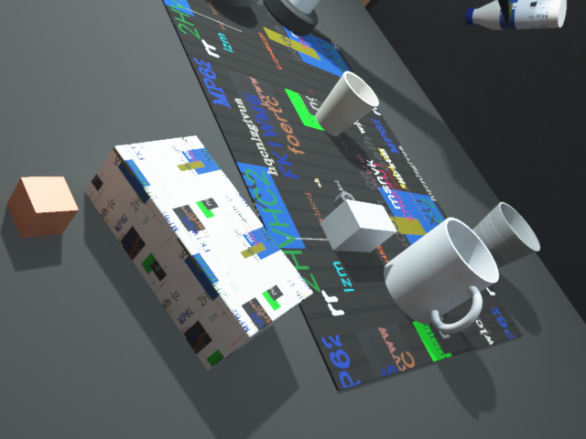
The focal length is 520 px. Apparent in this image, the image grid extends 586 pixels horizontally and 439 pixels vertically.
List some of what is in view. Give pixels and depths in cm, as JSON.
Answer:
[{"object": "box", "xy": [196, 244], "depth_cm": 37.3}, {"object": "cup", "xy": [345, 104], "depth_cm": 73.4}, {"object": "bottle", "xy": [520, 15], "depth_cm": 91.5}, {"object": "mug", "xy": [441, 275], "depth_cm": 56.8}]

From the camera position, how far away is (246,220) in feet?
1.40

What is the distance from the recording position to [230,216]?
0.42 m

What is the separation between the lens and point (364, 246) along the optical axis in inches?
24.16

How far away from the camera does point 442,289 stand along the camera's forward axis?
1.882 feet

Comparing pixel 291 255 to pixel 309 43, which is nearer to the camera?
pixel 291 255

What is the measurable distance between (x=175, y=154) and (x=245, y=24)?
0.48 metres

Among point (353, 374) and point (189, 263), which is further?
point (353, 374)

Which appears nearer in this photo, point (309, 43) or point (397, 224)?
point (397, 224)

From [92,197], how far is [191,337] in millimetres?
136

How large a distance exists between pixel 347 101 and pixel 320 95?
0.12 meters

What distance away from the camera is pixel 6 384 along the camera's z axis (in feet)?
0.96

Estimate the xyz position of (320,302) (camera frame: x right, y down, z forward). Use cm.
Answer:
(2.8, 8.3, 51.5)

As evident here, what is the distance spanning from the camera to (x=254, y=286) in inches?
15.15

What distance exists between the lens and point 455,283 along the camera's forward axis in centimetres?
56.5

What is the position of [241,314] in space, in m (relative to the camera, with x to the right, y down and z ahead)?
(-0.036, 0.066, 0.360)

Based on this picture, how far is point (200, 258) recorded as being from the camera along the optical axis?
0.37 m

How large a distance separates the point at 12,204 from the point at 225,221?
5.91 inches
